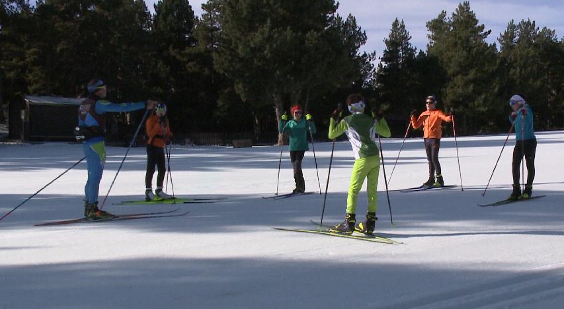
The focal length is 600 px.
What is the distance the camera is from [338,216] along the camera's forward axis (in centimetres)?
829

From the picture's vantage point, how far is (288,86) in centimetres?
4100

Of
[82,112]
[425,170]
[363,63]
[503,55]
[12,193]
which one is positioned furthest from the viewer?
[503,55]

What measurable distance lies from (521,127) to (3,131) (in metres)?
39.6

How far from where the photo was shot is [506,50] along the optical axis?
77591 mm

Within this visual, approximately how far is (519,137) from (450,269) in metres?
5.44

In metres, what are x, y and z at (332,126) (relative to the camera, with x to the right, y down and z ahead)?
(0.60, -0.34, 7.20)

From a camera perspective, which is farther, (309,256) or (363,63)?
(363,63)

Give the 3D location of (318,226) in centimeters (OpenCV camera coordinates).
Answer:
(45, 90, 748)

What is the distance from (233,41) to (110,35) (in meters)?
9.11

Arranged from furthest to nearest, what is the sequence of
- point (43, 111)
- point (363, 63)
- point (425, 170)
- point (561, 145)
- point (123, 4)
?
1. point (363, 63)
2. point (123, 4)
3. point (43, 111)
4. point (561, 145)
5. point (425, 170)

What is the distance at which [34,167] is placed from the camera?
1942cm

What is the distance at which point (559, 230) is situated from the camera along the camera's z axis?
6.88 meters

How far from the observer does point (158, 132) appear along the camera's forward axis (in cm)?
1058

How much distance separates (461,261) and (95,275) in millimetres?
3271

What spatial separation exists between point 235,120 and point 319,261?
148 feet

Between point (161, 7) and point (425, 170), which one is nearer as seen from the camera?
point (425, 170)

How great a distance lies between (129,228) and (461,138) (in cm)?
3723

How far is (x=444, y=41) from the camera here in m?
69.0

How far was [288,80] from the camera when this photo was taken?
134 feet

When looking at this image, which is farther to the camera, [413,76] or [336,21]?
[413,76]

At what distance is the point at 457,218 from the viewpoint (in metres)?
7.87

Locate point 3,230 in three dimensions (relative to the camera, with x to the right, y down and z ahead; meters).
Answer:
(-3.54, 0.96, 7.63)
